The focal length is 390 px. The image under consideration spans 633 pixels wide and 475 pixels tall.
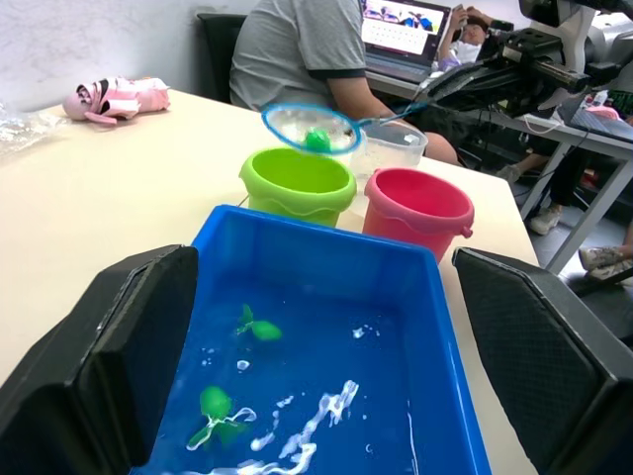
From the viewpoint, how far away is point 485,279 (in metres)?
0.086

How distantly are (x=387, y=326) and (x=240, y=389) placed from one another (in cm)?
13.9

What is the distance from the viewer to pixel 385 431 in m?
0.255

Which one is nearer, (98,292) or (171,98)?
(98,292)

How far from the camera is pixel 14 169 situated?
1.574 ft

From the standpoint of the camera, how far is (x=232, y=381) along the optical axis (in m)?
0.265

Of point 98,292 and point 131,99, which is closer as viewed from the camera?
point 98,292

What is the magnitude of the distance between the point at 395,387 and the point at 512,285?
233 millimetres

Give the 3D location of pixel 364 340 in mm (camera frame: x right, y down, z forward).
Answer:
(43, 84, 319)

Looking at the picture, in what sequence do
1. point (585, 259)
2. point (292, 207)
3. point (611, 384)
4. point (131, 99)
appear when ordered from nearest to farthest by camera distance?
point (611, 384) < point (292, 207) < point (131, 99) < point (585, 259)

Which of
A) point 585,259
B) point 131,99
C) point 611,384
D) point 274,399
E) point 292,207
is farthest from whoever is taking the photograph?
point 585,259

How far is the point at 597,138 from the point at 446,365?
123.1cm

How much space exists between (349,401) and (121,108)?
58.2 centimetres

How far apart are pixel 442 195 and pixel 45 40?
655 millimetres

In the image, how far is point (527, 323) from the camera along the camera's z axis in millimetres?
70

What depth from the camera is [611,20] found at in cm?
30.9

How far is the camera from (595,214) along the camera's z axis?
1.294 meters

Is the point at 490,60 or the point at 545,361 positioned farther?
the point at 490,60

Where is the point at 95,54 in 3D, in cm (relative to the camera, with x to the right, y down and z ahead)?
(-39.4, -33.5, 70.4)

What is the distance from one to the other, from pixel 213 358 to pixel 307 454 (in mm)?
93

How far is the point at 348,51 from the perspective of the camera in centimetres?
92.6

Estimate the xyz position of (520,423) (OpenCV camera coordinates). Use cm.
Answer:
(3.9, 3.5, 7.2)

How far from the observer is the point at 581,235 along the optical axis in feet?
4.396
